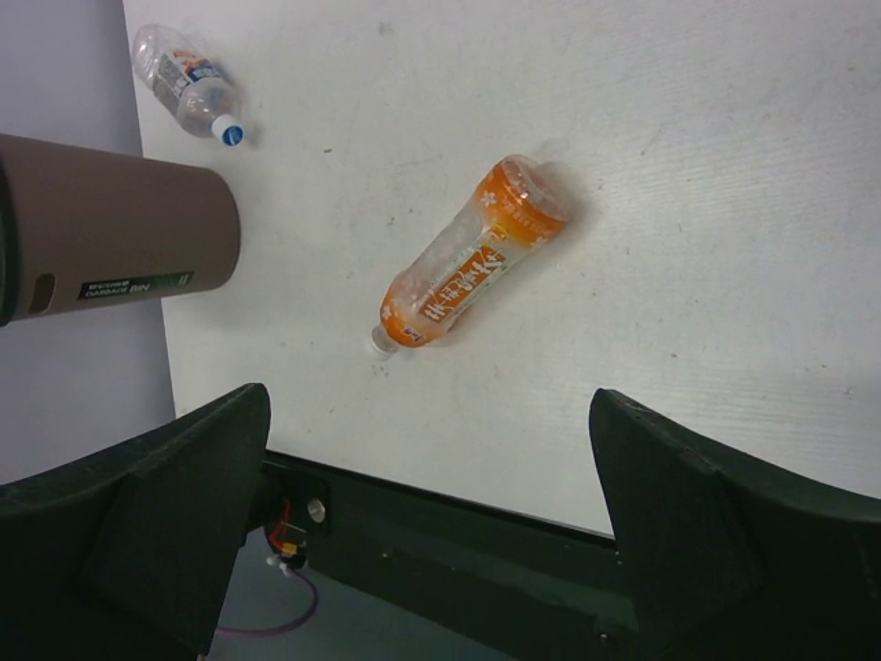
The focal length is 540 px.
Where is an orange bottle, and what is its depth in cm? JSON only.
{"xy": [474, 263], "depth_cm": 40.4}
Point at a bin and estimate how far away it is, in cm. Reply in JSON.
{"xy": [117, 226], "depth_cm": 51.8}
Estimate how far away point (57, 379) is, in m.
0.745
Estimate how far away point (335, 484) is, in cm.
62.2
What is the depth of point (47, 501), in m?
0.068
